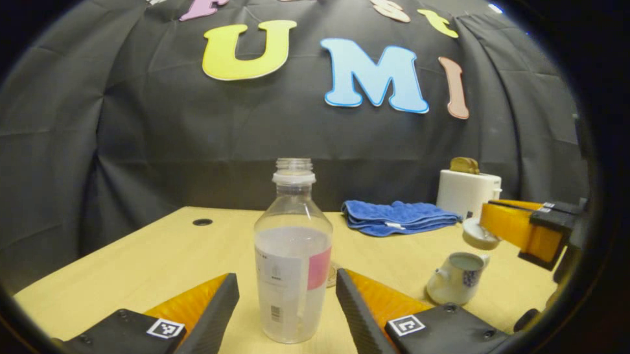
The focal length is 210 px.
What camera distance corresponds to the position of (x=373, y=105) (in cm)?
65.5

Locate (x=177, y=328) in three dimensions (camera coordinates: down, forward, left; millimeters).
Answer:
(75, 50, 55)

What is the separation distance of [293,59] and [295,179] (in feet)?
2.207

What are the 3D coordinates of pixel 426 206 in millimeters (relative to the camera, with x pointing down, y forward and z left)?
(110, 651, -396)

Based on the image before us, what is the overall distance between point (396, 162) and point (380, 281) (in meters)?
0.495

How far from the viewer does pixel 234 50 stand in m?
0.587

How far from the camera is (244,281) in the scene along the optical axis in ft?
0.898

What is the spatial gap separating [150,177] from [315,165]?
23.44 inches

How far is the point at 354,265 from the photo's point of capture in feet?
1.129

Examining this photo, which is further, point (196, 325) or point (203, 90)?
point (203, 90)

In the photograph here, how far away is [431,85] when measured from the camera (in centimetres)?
67.3

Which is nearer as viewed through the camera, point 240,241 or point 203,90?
point 240,241

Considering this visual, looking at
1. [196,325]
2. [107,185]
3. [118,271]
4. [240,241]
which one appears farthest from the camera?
[107,185]

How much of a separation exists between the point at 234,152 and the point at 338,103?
0.378 m

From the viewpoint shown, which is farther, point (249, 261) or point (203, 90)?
point (203, 90)

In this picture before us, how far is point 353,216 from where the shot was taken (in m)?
0.553

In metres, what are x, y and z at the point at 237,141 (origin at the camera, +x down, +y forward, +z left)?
(-0.129, 0.609, 0.239)

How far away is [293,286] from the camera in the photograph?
13.0 centimetres

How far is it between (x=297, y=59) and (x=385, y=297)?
2.498 ft

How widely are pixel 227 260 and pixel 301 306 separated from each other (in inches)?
10.13

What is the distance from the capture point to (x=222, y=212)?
0.646 m

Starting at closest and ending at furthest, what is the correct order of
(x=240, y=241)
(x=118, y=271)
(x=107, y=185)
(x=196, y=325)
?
(x=196, y=325) → (x=118, y=271) → (x=240, y=241) → (x=107, y=185)

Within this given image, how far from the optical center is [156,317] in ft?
0.185
